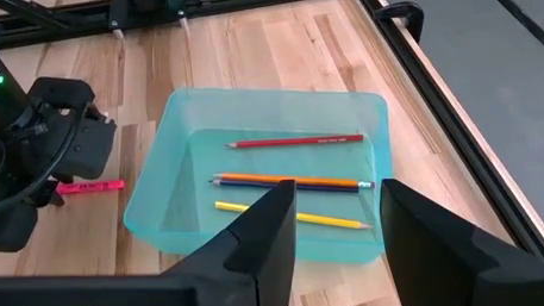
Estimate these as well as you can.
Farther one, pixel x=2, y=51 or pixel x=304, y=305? pixel x=2, y=51
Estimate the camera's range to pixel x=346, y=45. around 60.0 cm
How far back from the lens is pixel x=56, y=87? around 33.2 cm
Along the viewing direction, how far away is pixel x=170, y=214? around 44.9 cm
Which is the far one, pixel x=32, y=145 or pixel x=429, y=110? pixel x=429, y=110
